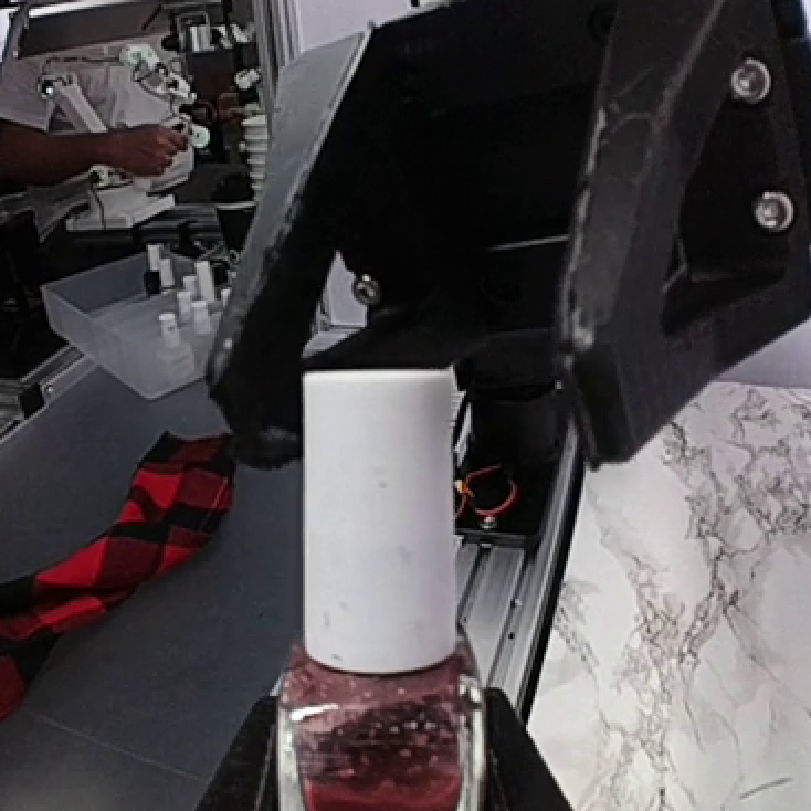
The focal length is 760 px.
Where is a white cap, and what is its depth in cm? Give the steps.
Location: (381, 591)
Opposite edges: (306, 522), (451, 522)
Size in pixels = 451 - 306 = 145 px
True size ≈ 1.4 cm
Distance = focal length · true size / size in pixels = 760 · 1.4 / 145 = 7.3 cm
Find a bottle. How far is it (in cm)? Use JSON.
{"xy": [381, 719], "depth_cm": 6.8}
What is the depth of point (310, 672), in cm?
7.2
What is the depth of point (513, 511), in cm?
48.8
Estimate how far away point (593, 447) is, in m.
0.069
